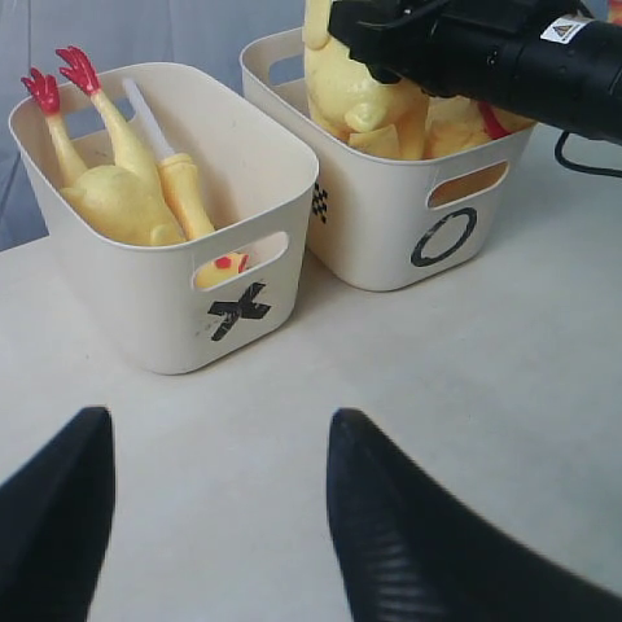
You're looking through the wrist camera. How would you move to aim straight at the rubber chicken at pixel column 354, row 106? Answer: right: 10.0 centimeters / up: 2.7 centimeters
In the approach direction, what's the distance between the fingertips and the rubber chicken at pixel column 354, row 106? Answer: 39.0 centimeters
